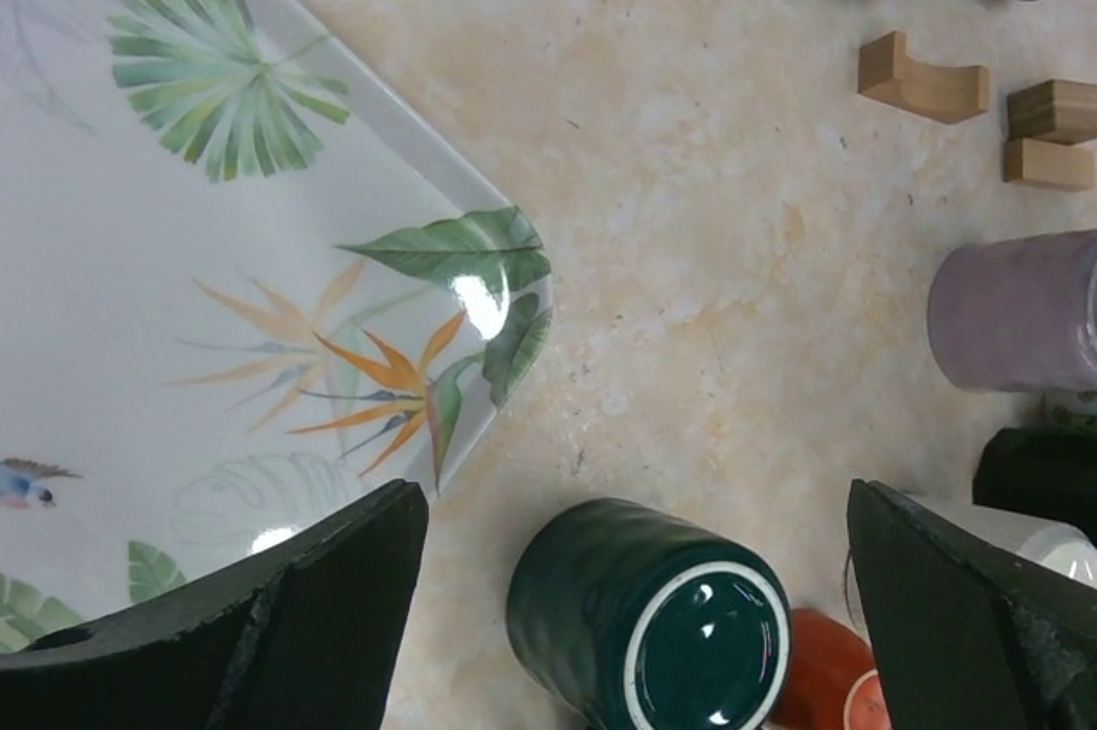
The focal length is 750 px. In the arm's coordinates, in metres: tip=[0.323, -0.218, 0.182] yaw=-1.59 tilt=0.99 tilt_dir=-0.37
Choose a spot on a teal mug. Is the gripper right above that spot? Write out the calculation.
Teal mug: at (644, 603)
Spot straight below the gripper: (449, 467)
Gap right in the image ≈ 0.049 m
Gap up in the image ≈ -0.042 m
Image right, in the arm's axes = (cos(yaw), sin(yaw)) = (cos(-1.59), sin(-1.59)) = (-0.019, -1.000)
Image up, in the arm's axes = (-sin(yaw), cos(yaw)) = (1.000, -0.019)
Move = gap right * image right + gap up * image up = 0.049 * (-0.019, -1.000) + (-0.042) * (1.000, -0.019) = (-0.043, -0.048) m
Goal = tip + move = (0.323, -0.218) + (-0.043, -0.048) = (0.280, -0.266) m
Length of the move = sqrt((-0.043)^2 + (-0.048)^2) = 0.064 m
Lined up (within 0.02 m)? 0.064 >= 0.02, so no
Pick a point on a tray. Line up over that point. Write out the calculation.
Tray: at (223, 279)
Spot straight below the gripper: (449, 467)
Gap right in the image ≈ -0.077 m
Gap up in the image ≈ 0.065 m
Image right, in the arm's axes = (cos(yaw), sin(yaw)) = (cos(-1.59), sin(-1.59)) = (-0.019, -1.000)
Image up, in the arm's axes = (-sin(yaw), cos(yaw)) = (1.000, -0.019)
Move = gap right * image right + gap up * image up = -0.077 * (-0.019, -1.000) + 0.065 * (1.000, -0.019) = (0.066, 0.076) m
Goal = tip + move = (0.323, -0.218) + (0.066, 0.076) = (0.389, -0.142) m
Length of the move = sqrt(0.066^2 + 0.076^2) = 0.101 m
Lined up before moving (within 0.02 m)? 0.101 >= 0.02, so no
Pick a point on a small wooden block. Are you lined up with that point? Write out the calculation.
Small wooden block: at (1059, 111)
Spot straight below the gripper: (449, 467)
Gap right in the image ≈ 0.352 m
Gap up in the image ≈ 0.205 m
Image right, in the arm's axes = (cos(yaw), sin(yaw)) = (cos(-1.59), sin(-1.59)) = (-0.019, -1.000)
Image up, in the arm's axes = (-sin(yaw), cos(yaw)) = (1.000, -0.019)
Move = gap right * image right + gap up * image up = 0.352 * (-0.019, -1.000) + 0.205 * (1.000, -0.019) = (0.198, -0.356) m
Goal = tip + move = (0.323, -0.218) + (0.198, -0.356) = (0.521, -0.574) m
Length of the move = sqrt(0.198^2 + (-0.356)^2) = 0.407 m
Lined up (within 0.02 m)? 0.407 >= 0.02, so no
